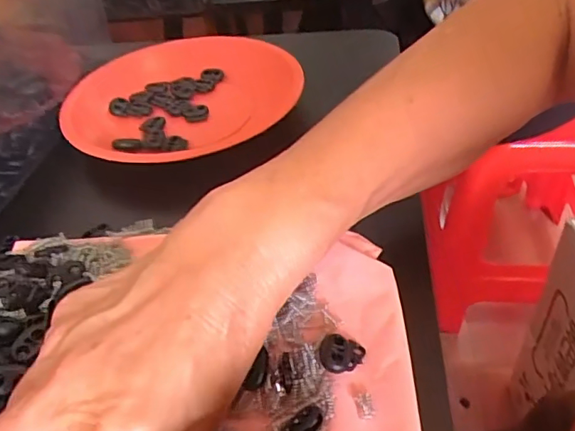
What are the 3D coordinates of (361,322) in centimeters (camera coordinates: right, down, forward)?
(3.8, 5.5, 26.3)

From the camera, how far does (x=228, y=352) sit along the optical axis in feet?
0.634

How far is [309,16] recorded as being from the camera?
0.628 metres

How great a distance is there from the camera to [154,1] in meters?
0.595

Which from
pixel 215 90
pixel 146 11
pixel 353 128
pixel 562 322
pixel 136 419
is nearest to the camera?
pixel 136 419

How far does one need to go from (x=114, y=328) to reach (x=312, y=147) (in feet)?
0.371

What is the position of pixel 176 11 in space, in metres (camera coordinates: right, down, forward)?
(-0.131, -0.242, 0.603)

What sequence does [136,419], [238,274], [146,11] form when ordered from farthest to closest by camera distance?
1. [146,11]
2. [238,274]
3. [136,419]

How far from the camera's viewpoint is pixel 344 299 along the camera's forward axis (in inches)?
10.77

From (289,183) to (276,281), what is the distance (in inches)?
1.67

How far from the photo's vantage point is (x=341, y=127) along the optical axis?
0.238 metres

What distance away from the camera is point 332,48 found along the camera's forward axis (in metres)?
0.537

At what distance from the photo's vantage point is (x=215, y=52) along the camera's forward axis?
48.0 centimetres

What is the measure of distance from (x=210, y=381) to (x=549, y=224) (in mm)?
1347

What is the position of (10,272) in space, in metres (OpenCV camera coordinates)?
(-0.163, 0.034, 0.298)

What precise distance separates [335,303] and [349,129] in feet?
0.311

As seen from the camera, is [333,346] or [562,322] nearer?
[333,346]

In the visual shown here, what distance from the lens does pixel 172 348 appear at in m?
0.180

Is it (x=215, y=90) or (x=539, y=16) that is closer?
(x=539, y=16)

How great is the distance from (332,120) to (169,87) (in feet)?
0.857

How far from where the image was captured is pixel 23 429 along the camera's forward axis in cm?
17.7

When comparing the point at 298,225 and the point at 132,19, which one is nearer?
the point at 298,225

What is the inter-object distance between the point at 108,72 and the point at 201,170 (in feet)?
0.553
